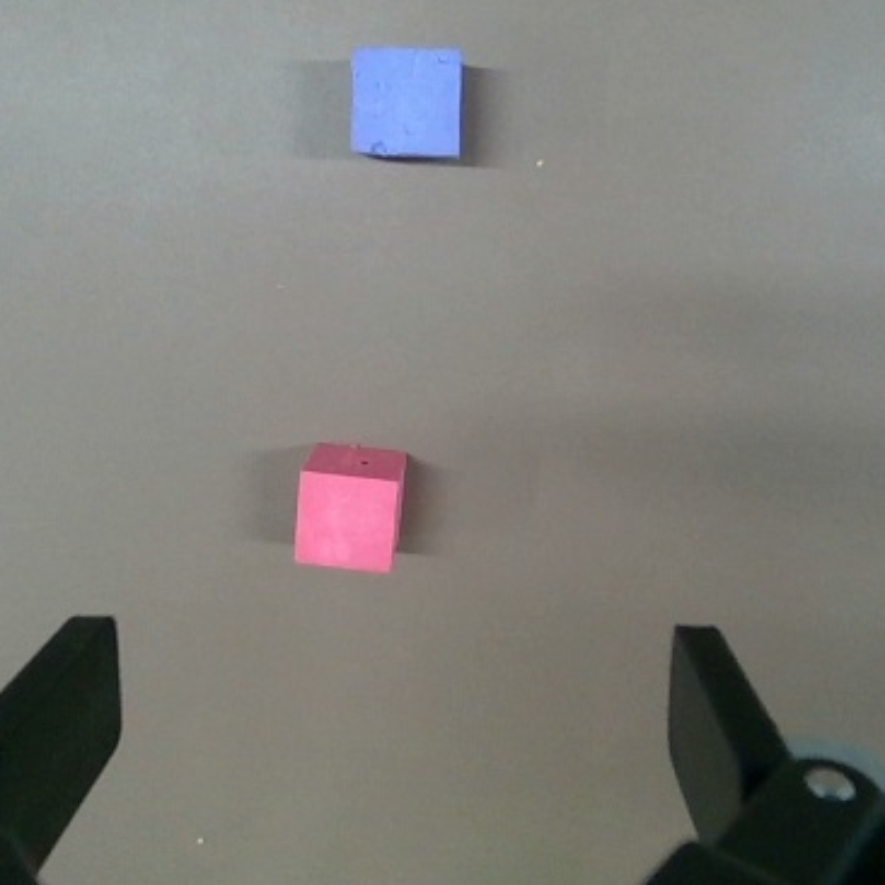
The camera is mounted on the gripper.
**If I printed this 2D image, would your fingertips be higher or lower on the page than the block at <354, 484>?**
lower

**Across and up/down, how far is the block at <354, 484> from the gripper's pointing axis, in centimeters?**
5.1 centimeters left, 6.8 centimeters down

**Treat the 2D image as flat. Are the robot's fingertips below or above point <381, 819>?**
above

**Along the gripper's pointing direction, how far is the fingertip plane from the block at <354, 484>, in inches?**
about 15.5 inches

